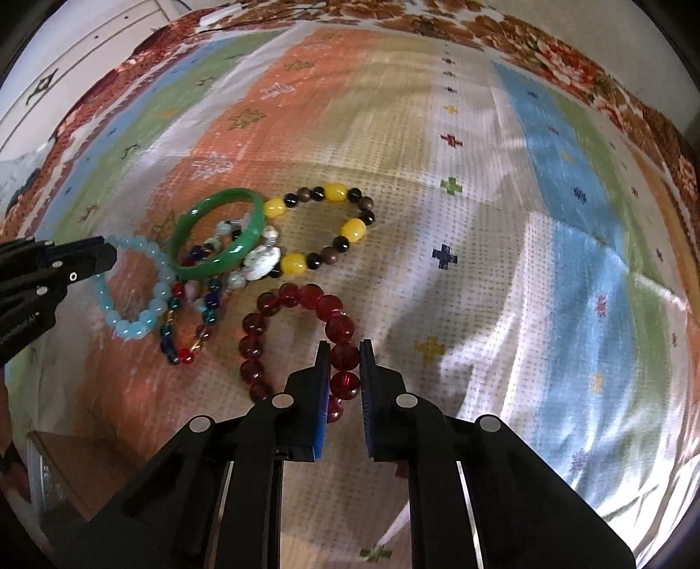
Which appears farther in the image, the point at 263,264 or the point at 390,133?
the point at 390,133

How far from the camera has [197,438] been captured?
2.17 inches

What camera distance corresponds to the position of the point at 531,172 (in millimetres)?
182

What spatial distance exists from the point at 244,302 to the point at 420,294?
9.8 centimetres

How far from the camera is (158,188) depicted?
0.178 m

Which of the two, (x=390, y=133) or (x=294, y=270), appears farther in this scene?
(x=390, y=133)

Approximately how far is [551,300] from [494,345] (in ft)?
0.187

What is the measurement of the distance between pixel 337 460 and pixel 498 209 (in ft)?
0.609

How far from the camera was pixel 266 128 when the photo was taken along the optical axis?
0.202 metres

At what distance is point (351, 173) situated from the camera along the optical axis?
17.4 cm

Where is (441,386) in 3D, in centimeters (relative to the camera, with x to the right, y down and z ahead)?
(4.7, 5.0, 12.4)

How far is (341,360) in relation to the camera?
0.372 feet

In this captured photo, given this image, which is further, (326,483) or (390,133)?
(390,133)

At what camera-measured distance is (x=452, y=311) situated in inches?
5.43

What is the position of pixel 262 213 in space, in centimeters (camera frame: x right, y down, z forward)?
(-5.1, -4.3, 14.9)

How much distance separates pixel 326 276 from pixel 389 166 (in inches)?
3.74

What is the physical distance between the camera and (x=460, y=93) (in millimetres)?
228
